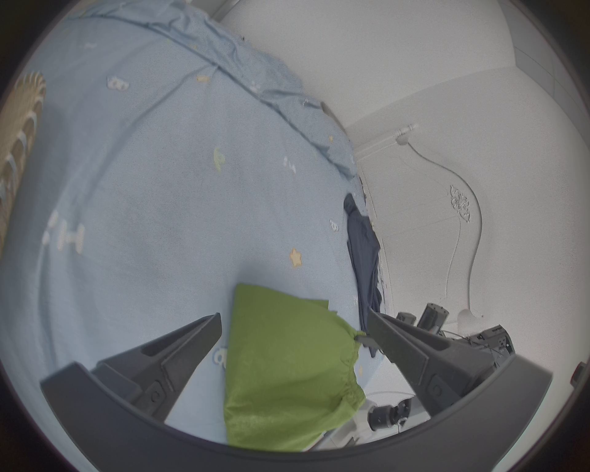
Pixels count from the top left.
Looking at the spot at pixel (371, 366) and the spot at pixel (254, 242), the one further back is the spot at pixel (371, 366).
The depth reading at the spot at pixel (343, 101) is 1.183 m.
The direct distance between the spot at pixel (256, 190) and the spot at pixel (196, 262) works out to 0.167 m.
